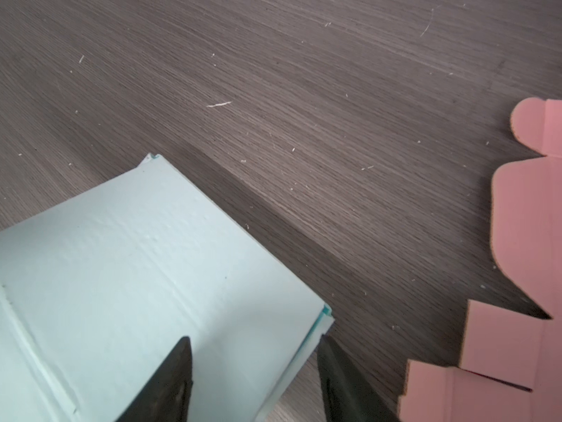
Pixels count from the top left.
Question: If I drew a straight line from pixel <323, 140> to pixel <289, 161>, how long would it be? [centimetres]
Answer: 3.2

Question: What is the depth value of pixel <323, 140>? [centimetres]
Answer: 19.7

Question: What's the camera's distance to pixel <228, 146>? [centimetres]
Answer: 20.3

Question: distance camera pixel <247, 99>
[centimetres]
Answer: 21.4

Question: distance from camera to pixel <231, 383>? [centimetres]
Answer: 10.0

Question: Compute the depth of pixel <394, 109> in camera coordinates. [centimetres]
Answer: 19.9

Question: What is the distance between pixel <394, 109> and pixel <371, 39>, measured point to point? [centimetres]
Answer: 7.0

